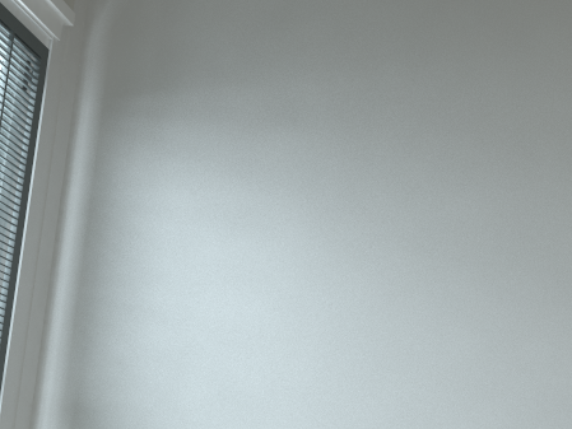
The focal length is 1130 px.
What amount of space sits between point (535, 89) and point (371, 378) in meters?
1.00

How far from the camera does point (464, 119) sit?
3397mm

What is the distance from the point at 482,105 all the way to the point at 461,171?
0.71ft

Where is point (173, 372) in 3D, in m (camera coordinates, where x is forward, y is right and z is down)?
(3.38, -0.33, 0.47)

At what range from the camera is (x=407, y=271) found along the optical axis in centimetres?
331

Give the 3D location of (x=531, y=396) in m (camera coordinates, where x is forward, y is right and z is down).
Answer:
(3.13, 0.70, 0.52)

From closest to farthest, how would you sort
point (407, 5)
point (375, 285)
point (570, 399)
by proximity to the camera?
point (570, 399), point (375, 285), point (407, 5)

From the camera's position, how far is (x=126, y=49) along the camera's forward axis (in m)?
3.70

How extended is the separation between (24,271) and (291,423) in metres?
0.90

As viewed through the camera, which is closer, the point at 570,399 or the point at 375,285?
the point at 570,399

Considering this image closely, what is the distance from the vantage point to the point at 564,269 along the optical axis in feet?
10.5

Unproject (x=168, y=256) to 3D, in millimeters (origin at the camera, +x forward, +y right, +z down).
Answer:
(3484, -353, 130)

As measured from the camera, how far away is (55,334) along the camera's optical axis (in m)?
3.50

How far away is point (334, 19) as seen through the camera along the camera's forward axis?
11.7 feet

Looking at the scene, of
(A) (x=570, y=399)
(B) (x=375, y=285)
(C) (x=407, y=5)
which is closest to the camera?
(A) (x=570, y=399)

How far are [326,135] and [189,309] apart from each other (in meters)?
0.67

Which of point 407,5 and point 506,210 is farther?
point 407,5

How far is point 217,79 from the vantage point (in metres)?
3.61

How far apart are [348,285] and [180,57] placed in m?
0.92

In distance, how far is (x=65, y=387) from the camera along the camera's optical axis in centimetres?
344

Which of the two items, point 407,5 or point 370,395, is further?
point 407,5

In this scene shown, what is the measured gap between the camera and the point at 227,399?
332 cm

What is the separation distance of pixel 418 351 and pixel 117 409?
0.91 meters
